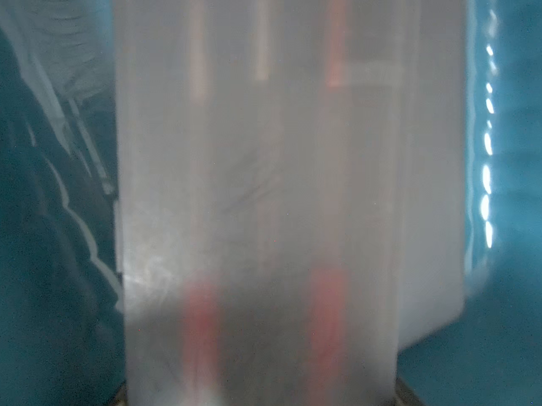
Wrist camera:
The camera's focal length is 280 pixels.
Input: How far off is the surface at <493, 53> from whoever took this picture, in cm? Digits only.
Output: 14.7
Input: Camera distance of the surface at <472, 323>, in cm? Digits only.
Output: 16.6
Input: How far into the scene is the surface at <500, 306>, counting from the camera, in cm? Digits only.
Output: 16.3
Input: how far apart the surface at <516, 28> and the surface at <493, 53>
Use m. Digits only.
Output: 0.012
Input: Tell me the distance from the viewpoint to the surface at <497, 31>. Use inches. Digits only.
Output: 5.6
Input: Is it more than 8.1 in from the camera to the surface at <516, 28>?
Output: no
